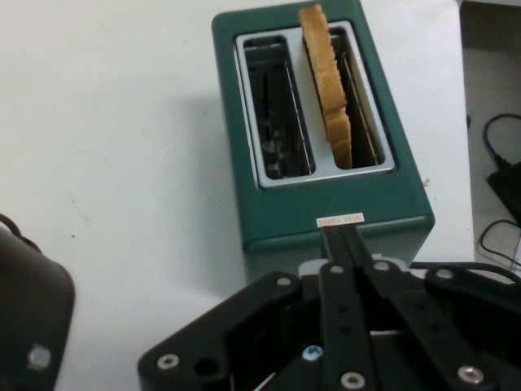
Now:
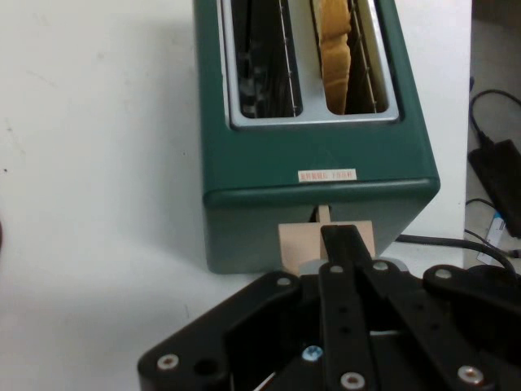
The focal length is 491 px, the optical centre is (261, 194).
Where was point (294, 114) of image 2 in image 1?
[309, 172]
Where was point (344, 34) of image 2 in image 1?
[342, 107]
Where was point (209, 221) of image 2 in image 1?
[249, 265]
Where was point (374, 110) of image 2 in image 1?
[375, 161]
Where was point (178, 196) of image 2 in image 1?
[219, 245]
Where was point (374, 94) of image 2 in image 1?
[374, 149]
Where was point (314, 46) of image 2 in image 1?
[320, 116]
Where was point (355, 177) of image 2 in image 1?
[363, 220]
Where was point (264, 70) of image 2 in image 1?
[282, 133]
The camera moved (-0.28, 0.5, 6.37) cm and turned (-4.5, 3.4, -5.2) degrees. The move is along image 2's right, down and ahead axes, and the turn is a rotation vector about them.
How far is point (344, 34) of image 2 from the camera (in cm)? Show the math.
Same point in image 1: (342, 107)
Lens distortion: small
Corrected for the turn = (342, 107) rotated by (4.5, -3.4, 5.2) degrees = (323, 74)
Disparity in y = 74 - 34 = 40 px
Pixels from centre = 74 - 194 = -120 px
Depth = (focal length * move down - pixels from centre * move ahead) / disparity = (491 * 0.5 - (-120) * 6.37) / 40 = (245.5 - (-764.4)) / 40 = 1009.9 / 40 = 25.2 cm
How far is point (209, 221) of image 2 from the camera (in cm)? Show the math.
Same point in image 1: (249, 265)
Lens distortion: small
Corrected for the turn = (249, 265) rotated by (4.5, -3.4, 5.2) degrees = (215, 224)
Disparity in x = 215 - 209 = 6 px, too small to triangulate
Estimated depth: about 26.8 cm
